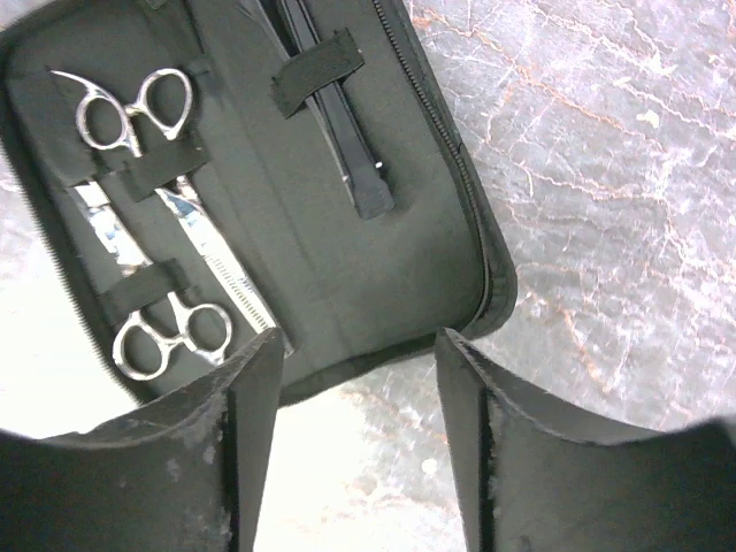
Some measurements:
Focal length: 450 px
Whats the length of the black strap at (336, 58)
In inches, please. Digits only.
1.7
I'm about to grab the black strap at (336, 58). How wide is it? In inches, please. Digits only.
0.6
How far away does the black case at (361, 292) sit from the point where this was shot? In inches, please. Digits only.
8.8
